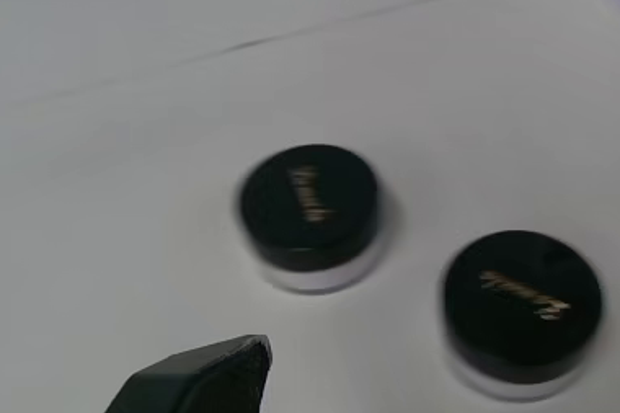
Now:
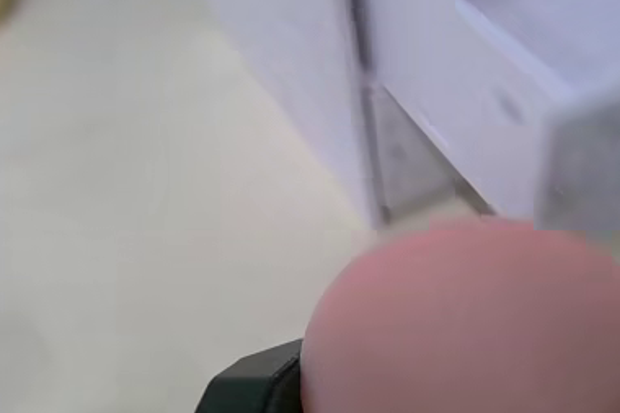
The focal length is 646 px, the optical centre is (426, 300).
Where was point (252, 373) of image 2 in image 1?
on the gripper
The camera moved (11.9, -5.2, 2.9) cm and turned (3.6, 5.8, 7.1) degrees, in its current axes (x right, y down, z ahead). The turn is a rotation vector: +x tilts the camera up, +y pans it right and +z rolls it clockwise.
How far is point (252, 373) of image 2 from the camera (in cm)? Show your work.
In image 1: it moves with the camera, so can't triangulate
Depth by eye ≈ 8.5 cm
